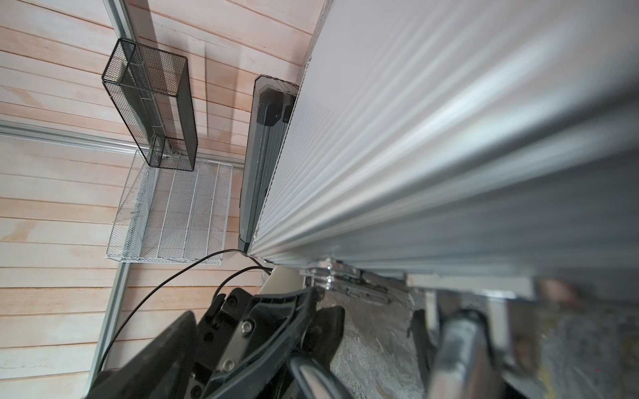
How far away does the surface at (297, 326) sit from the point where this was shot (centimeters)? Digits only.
10.4

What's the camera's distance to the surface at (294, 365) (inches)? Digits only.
3.9

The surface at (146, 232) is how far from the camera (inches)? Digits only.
27.4

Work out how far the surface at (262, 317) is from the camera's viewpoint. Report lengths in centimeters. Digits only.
14.8

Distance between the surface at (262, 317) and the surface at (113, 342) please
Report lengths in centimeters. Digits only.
79.9

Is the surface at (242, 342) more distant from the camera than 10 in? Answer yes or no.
No

